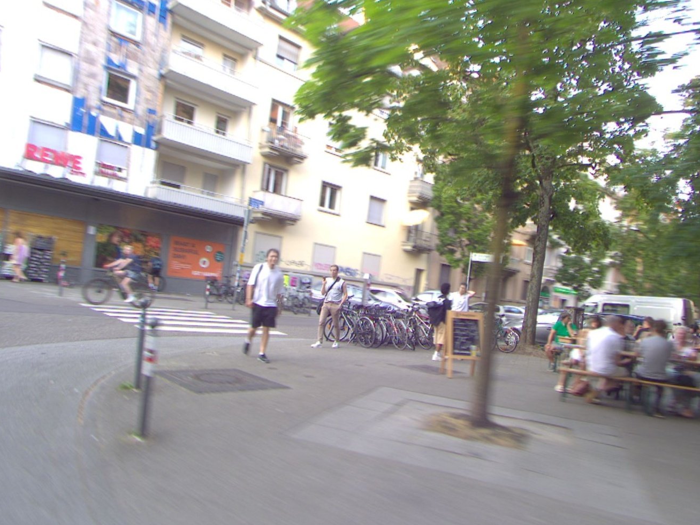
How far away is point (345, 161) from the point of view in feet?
22.4

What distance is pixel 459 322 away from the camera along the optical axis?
9081mm

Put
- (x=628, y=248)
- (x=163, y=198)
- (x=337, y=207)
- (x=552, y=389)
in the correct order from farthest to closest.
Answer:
(x=628, y=248)
(x=337, y=207)
(x=163, y=198)
(x=552, y=389)

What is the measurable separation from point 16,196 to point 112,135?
14.3 feet

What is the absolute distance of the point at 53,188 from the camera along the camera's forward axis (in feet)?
62.6

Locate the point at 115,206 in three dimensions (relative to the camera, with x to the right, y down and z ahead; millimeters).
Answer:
(-9671, -2196, 22195)

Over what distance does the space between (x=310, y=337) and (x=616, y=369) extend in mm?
8379

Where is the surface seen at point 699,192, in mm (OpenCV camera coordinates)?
(4640, -889, 6986)

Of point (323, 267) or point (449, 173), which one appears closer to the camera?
point (449, 173)

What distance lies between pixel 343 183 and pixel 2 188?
667 inches

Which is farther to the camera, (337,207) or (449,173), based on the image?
(337,207)

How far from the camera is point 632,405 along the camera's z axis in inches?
291

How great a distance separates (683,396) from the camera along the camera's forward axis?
7.36 meters

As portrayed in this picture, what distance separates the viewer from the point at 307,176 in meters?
29.3

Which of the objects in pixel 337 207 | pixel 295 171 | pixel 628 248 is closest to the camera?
pixel 295 171

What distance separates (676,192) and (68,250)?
2081 cm

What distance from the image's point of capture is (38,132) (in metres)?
20.4

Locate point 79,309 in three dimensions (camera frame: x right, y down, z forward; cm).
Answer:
(-691, 116, 1359)

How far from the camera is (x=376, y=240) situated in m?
33.4

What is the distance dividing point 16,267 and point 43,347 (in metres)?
12.2

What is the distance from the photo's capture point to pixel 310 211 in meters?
29.6

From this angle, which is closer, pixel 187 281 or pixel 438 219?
pixel 187 281

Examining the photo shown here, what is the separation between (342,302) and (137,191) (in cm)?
1469
